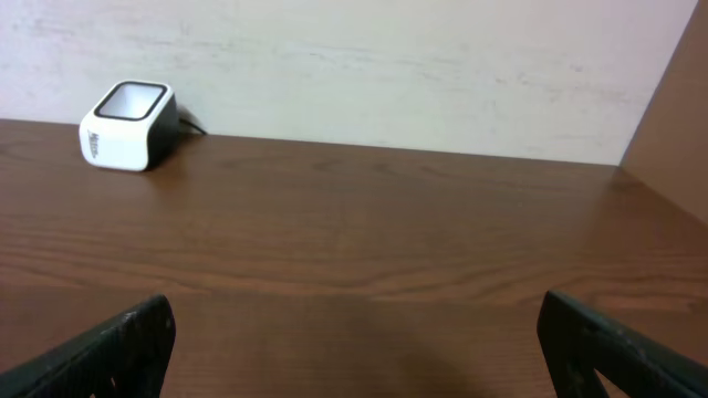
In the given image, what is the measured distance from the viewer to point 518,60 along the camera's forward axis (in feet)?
1.747

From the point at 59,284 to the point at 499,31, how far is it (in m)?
0.593

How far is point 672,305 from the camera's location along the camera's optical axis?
0.336 metres

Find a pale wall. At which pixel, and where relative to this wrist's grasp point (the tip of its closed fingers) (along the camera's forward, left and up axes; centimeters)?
(388, 66), offset (44.0, -5.7, 23.0)

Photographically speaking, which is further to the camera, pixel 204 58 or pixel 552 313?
pixel 204 58

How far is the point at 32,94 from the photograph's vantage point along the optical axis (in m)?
0.546

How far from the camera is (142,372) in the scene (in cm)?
7.9

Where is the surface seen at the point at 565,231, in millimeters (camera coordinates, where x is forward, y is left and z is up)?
(430, -259, -41)

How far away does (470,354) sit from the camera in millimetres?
273

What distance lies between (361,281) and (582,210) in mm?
339

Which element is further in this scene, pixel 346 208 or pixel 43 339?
pixel 346 208

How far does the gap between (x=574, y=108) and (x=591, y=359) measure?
60.7 centimetres

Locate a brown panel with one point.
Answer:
(675, 122)

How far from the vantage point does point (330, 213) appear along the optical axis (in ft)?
1.376

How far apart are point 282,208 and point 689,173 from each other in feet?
1.847

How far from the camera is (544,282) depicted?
0.349 metres

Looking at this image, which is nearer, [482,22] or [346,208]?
[346,208]

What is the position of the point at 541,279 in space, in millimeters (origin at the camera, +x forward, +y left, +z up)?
(352, -188, -81)

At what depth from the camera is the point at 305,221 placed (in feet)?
1.320
